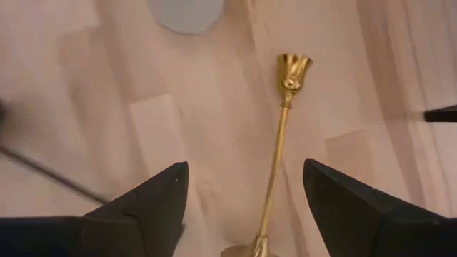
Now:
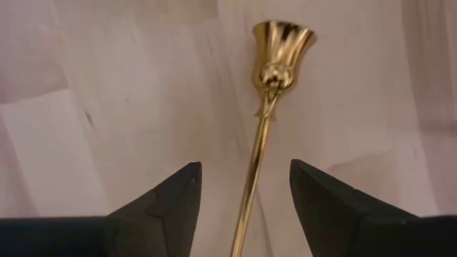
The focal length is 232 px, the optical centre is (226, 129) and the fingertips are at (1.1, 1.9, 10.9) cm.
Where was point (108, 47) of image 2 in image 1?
[191, 71]
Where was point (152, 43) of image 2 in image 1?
[217, 68]
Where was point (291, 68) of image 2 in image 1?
[299, 78]
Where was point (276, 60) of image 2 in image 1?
[291, 73]
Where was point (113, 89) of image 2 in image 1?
[194, 94]
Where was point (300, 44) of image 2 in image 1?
[303, 65]
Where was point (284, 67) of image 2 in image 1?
[295, 77]
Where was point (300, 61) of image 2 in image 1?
[304, 74]
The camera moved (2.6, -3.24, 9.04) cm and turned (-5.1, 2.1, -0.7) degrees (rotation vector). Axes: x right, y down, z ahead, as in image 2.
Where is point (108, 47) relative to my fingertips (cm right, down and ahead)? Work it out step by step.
In image 1: (191, 71)
Lens distortion: small
With the camera's turn undone = (191, 71) rotated by (5.1, -2.1, 0.7) degrees = (182, 48)
Parallax in x = 182 − 108 = 74 px
Pixels from centre = 182 − 226 = -44 px
Depth = (focal length × move right − pixels from centre × move ahead) ÷ parallax = (232 × 2.6 − (-44) × 9.04) ÷ 74 = (603.2 − (-397.76)) ÷ 74 = 1000.96 ÷ 74 = 13.5 cm
Right of the camera = (x − centre x) × depth ÷ focal length = (108 − 226) × 13.5 ÷ 232 = -6.9 cm
Down from the camera = (y − centre y) × depth ÷ focal length = (47 − 129) × 13.5 ÷ 232 = -4.8 cm
Offset = (right, down, depth) − fingertips = (-6.9, -4.8, 13.5) − (1.1, 1.9, 10.9) = (-8.0, -6.7, 2.6) cm
Between the fingers? no
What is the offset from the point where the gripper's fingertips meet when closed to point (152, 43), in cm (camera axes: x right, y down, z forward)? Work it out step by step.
In image 1: (217, 68)
Lens distortion: small
With the camera's turn undone = (217, 68) rotated by (5.1, -2.1, 0.7) degrees = (209, 45)
Parallax in x = 209 − 152 = 57 px
Pixels from centre = 209 − 226 = -17 px
Depth = (focal length × move right − pixels from centre × move ahead) ÷ parallax = (232 × 2.6 − (-17) × 9.04) ÷ 57 = (603.2 − (-153.68)) ÷ 57 = 756.88 ÷ 57 = 13.3 cm
Right of the camera = (x − centre x) × depth ÷ focal length = (152 − 226) × 13.3 ÷ 232 = -4.2 cm
Down from the camera = (y − centre y) × depth ÷ focal length = (43 − 129) × 13.3 ÷ 232 = -4.9 cm
Offset = (right, down, depth) − fingertips = (-4.2, -4.9, 13.3) − (1.1, 1.9, 10.9) = (-5.3, -6.8, 2.4) cm
Between the fingers? no
